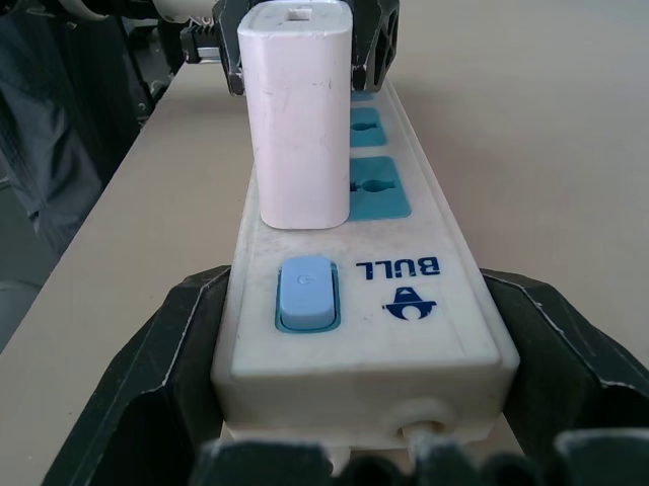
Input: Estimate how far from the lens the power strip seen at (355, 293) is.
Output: I'd estimate 80 mm.
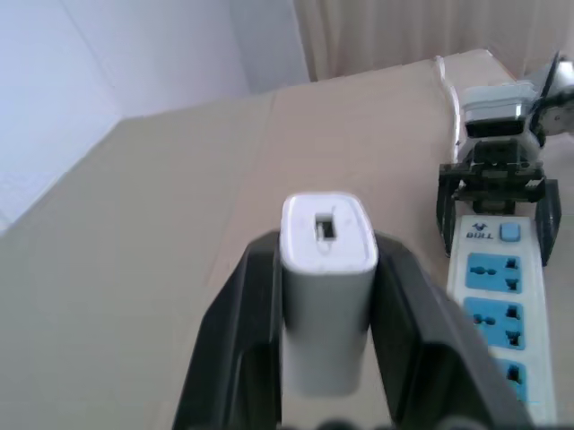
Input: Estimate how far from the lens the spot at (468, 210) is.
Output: I'd estimate 311 mm.
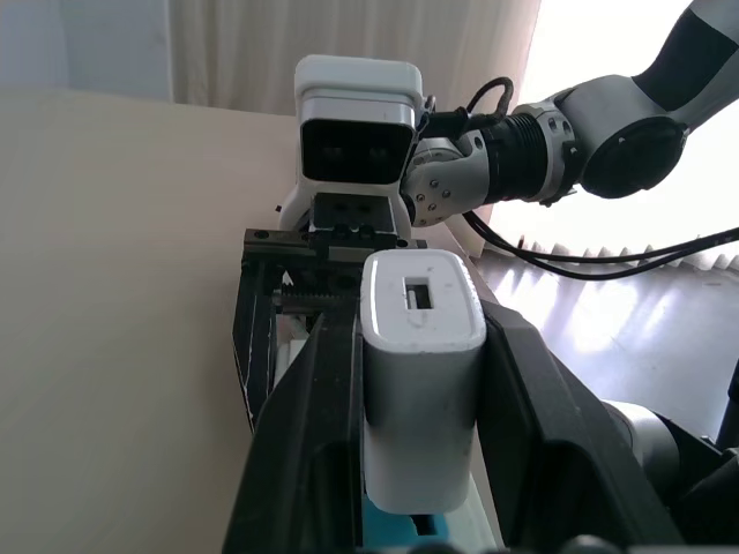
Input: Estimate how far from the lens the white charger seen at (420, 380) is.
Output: I'd estimate 80 mm.
